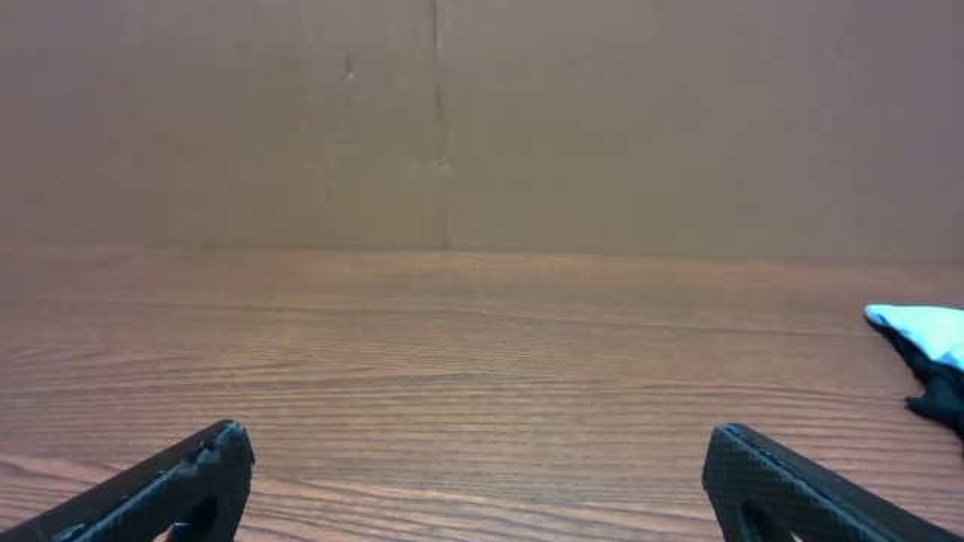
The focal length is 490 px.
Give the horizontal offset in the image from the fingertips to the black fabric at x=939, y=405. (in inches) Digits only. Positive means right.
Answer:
12.9
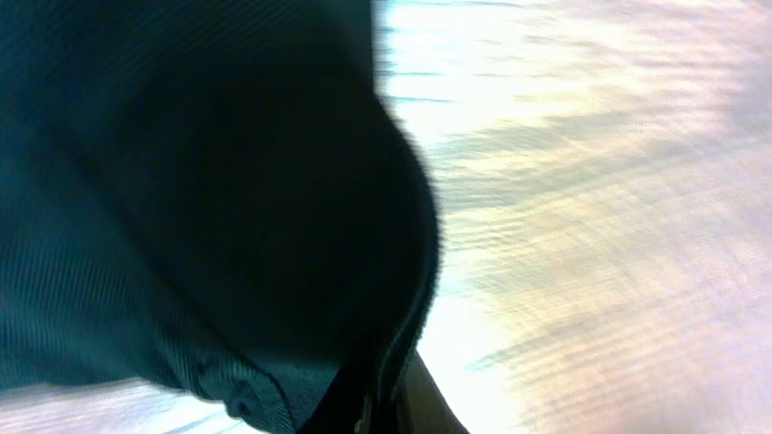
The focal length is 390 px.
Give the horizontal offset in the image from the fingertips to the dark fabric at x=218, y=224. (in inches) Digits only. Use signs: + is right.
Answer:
-2.5
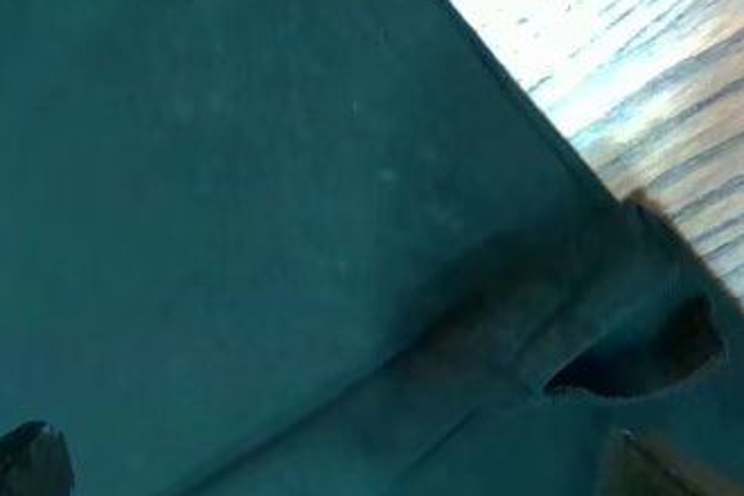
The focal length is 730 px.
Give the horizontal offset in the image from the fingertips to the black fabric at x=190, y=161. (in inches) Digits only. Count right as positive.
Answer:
-1.6
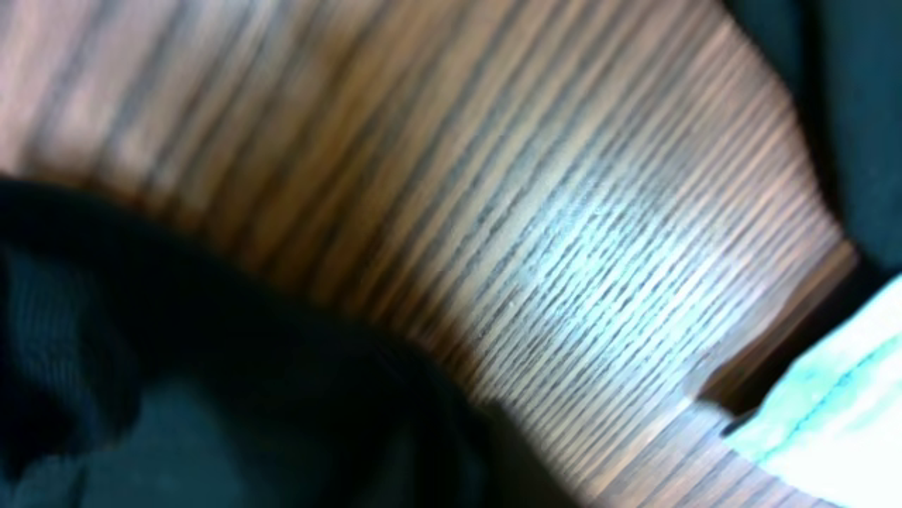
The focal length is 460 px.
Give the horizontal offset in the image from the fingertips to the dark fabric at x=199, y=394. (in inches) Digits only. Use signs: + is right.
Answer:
-1.7
